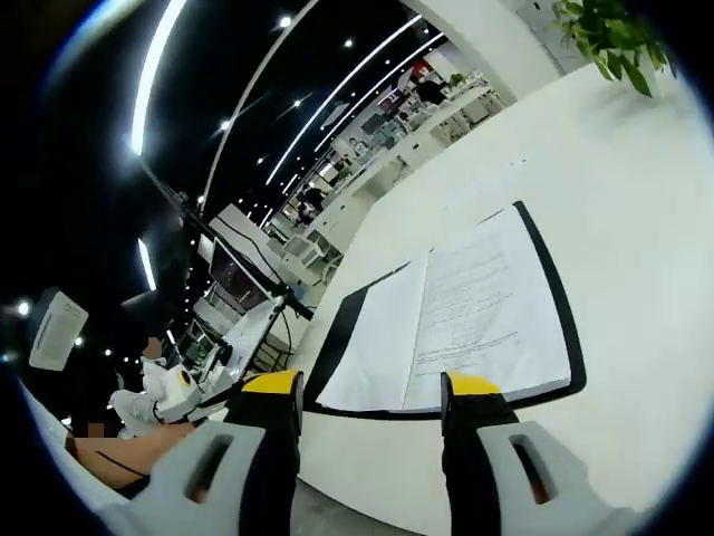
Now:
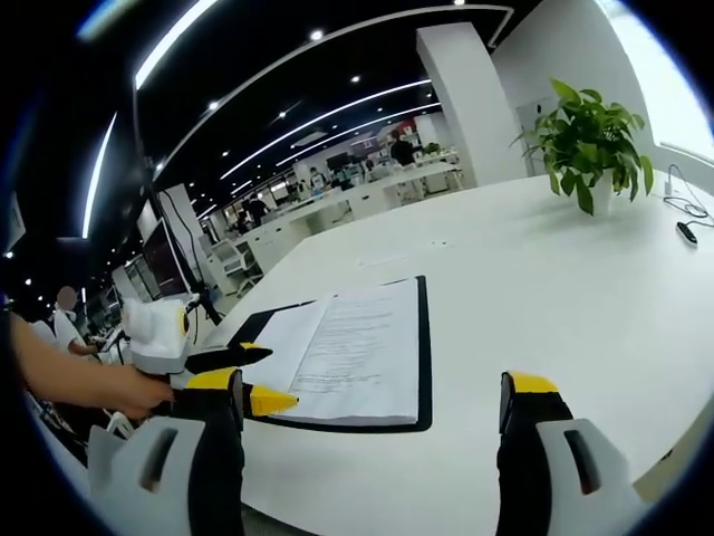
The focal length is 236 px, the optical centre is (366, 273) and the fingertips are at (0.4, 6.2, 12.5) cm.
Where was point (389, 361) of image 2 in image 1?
[523, 312]
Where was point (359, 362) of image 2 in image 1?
[486, 321]
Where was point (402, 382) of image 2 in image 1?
[545, 334]
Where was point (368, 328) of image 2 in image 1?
[484, 277]
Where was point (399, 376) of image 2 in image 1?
[540, 328]
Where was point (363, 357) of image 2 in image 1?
[489, 315]
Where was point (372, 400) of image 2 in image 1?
[517, 367]
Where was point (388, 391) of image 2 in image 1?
[533, 350]
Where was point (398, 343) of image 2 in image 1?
[525, 285]
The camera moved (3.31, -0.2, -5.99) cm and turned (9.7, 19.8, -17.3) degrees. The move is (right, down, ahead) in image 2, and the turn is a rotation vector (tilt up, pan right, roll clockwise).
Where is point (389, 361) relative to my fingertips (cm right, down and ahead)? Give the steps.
Match in image 1: (523, 312)
Lens distortion: too large to triangulate
Depth by eye ≈ 29.2 cm
Right of the camera ≈ 3.1 cm
Down from the camera ≈ 11.6 cm
Offset = (right, down, depth) − fingertips = (3.1, 11.6, 29.2) − (0.4, 6.2, 12.5) = (2.7, 5.4, 16.7) cm
Would closing now pinch that exact spot? no
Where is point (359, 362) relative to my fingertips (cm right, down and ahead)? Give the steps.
Match in image 1: (486, 321)
Lens distortion: too large to triangulate
Depth by eye ≈ 31.1 cm
Right of the camera ≈ -0.9 cm
Down from the camera ≈ 12.4 cm
Offset = (right, down, depth) − fingertips = (-0.9, 12.4, 31.1) − (0.4, 6.2, 12.5) = (-1.3, 6.2, 18.6) cm
Would closing now pinch that exact spot? no
